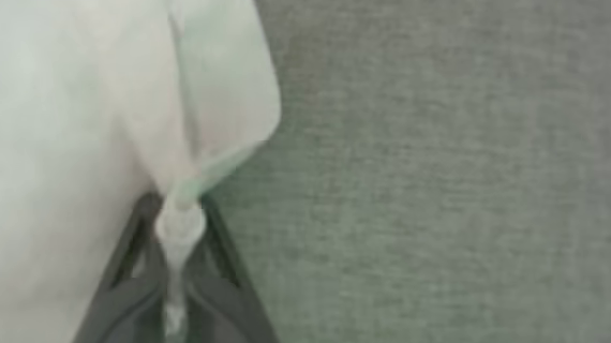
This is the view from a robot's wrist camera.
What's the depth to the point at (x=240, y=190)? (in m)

Depth: 0.094 m.

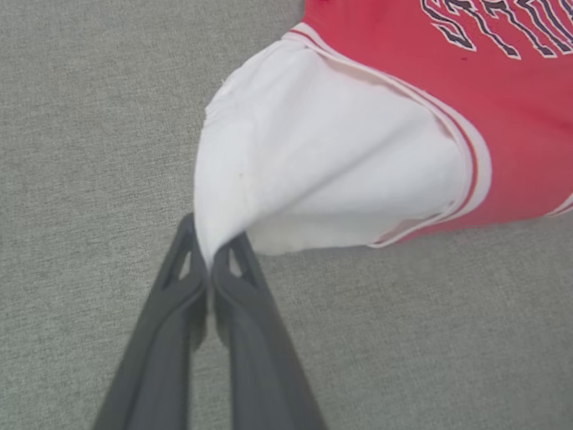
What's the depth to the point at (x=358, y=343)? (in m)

Depth: 0.208 m.

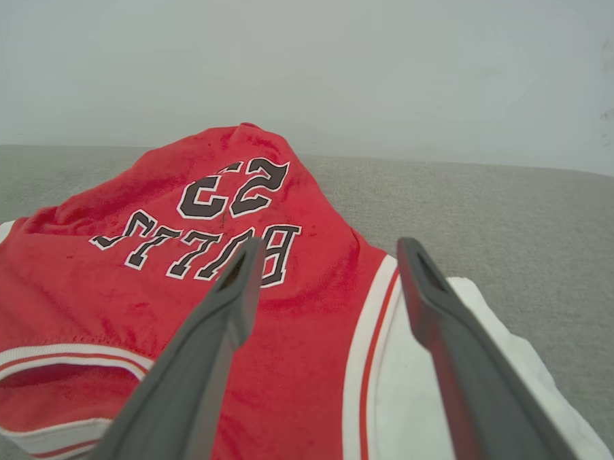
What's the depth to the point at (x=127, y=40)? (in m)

Depth: 0.543 m.

